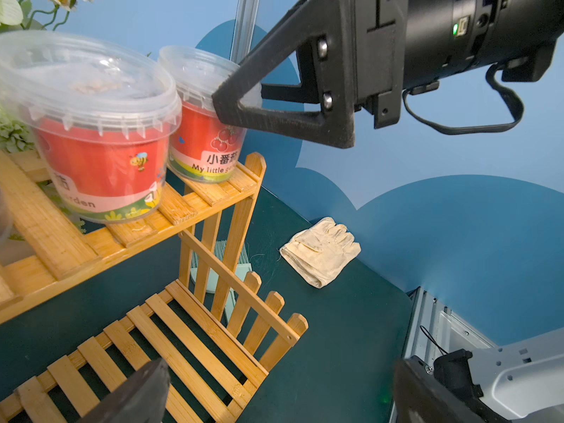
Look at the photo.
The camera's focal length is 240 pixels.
**The container seen at (95, 99): lateral and vertical shift needed to align the TCP? (in centimeters)**
Left: 7.4 centimeters; up: 8.9 centimeters.

**would 10 centimeters of forward travel leave the gripper short of the container seen at (95, 99)
Reply YES or NO.**
NO.

